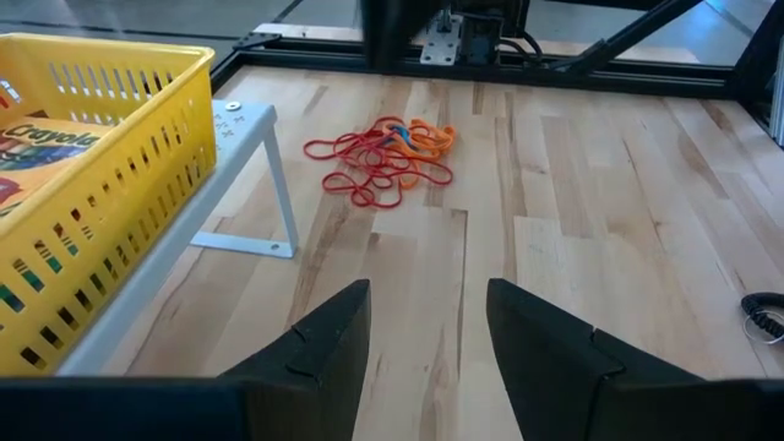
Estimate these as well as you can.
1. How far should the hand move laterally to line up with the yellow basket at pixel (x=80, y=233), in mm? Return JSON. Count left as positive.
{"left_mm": 112}
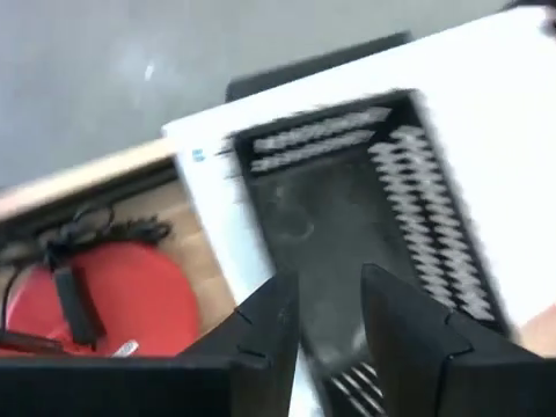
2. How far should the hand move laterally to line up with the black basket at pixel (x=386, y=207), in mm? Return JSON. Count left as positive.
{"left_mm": -47}
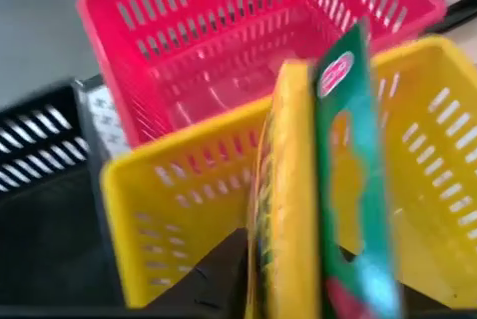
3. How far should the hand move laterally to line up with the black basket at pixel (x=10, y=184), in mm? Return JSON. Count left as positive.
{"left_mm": 158}
